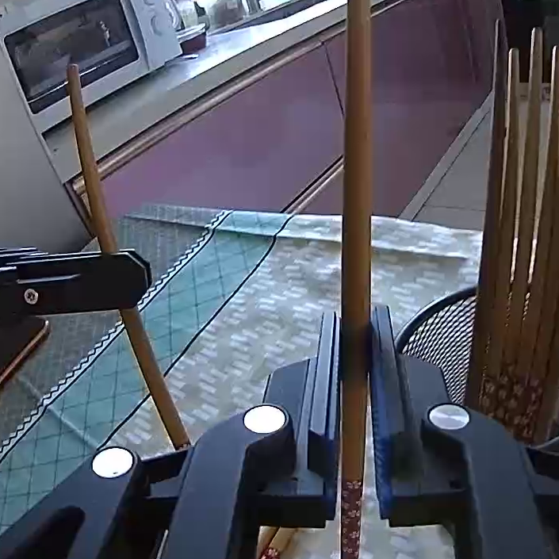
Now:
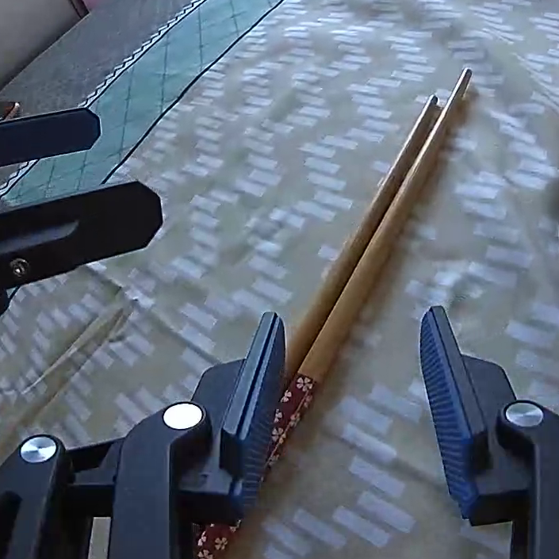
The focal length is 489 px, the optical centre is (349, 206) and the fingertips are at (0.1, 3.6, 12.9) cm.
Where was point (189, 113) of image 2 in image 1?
[192, 367]
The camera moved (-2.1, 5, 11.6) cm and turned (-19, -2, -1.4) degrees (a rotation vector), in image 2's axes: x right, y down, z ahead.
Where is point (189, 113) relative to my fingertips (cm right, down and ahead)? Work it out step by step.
In image 1: (192, 367)
Lens distortion: too large to triangulate
Estimated depth ≈ 24.5 cm
Right of the camera ≈ -8.5 cm
Down from the camera ≈ -4.9 cm
Offset = (right, down, depth) - fingertips = (-8.5, -4.9, 24.5) - (0.1, 3.6, 12.9) = (-8.6, -8.5, 11.6) cm
Between the fingers? no
